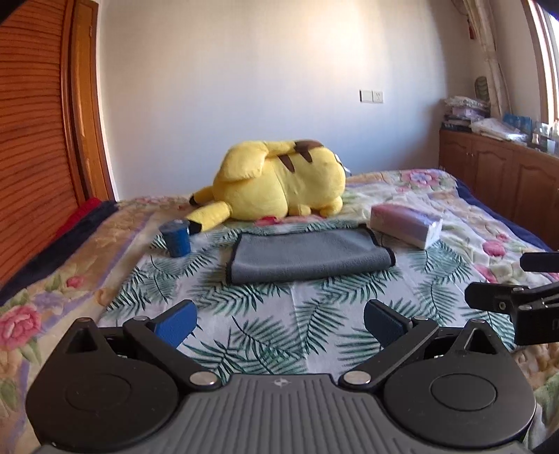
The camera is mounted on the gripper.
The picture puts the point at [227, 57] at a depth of 1415 mm.
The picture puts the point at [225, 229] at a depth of 658 mm.
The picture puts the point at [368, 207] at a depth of 767 mm.
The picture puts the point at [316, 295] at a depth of 386 mm.
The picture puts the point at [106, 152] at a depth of 1552 mm.
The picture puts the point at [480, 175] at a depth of 1264 mm.
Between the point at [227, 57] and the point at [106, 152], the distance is 1086 mm.
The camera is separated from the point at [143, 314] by 358 mm.
